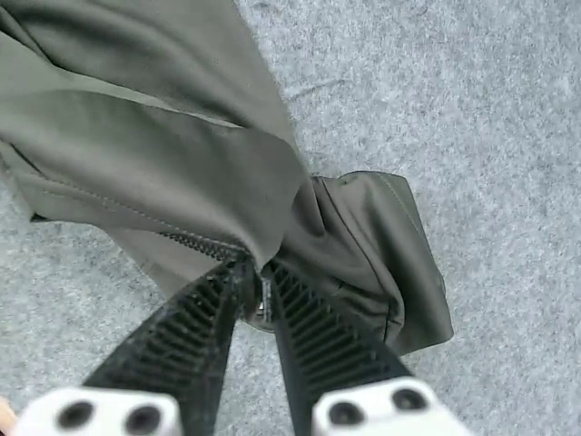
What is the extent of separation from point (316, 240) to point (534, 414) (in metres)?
0.246

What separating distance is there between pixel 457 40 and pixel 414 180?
8.7 cm

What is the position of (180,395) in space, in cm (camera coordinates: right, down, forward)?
(-2.0, 3.5, 7.9)

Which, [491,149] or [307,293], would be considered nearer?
[307,293]

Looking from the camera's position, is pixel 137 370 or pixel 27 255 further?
pixel 27 255

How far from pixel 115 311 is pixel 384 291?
0.149 metres

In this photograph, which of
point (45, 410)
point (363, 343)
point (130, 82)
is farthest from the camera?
point (130, 82)

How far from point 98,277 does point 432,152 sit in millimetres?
208

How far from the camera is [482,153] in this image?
0.265 m

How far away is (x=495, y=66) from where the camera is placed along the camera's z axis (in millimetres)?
257

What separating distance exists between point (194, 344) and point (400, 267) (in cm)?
16.0

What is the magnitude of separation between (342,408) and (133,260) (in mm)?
168

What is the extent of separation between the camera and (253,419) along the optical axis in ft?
0.842

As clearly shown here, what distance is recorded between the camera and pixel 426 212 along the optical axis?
0.262m

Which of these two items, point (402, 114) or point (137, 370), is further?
point (402, 114)

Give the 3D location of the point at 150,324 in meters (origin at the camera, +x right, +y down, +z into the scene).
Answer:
(-0.032, 0.026, 0.097)

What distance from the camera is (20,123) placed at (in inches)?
6.97

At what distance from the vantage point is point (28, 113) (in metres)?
0.179

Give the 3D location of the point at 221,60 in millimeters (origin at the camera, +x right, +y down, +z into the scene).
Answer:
(-31, -75, 204)

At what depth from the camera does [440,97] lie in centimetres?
25.2

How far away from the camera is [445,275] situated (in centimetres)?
27.3

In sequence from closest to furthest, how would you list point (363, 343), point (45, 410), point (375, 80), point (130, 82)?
point (45, 410) < point (363, 343) < point (130, 82) < point (375, 80)

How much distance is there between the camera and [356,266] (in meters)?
0.227
